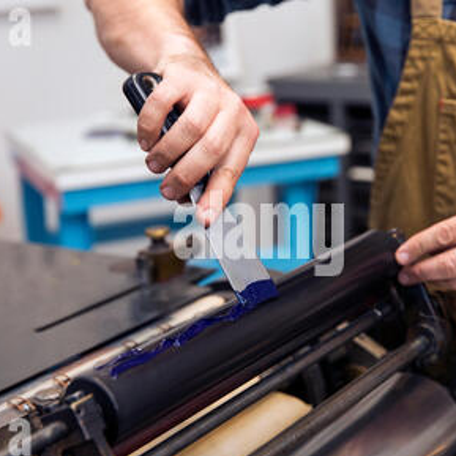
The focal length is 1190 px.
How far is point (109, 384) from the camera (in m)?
1.003
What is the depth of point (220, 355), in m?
1.081
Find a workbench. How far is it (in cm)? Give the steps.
Position in the image: (125, 175)
Edges: (21, 182), (340, 166)
Span in the image = √((340 − 21)² + (182 − 166)²) = 319 px
Actual span ≈ 78.7 cm
Distance = focal length × actual span / span in the image = 1190 × 78.7 / 319 = 293.6 cm
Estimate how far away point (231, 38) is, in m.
4.047
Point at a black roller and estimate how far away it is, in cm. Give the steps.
Position in the image: (242, 343)
Edges: (106, 422), (396, 245)
Span in the image = √((396 − 106)² + (422 − 245)²) = 340 px
Actual span ≈ 31.4 cm
Distance = focal length × actual span / span in the image = 1190 × 31.4 / 340 = 109.9 cm
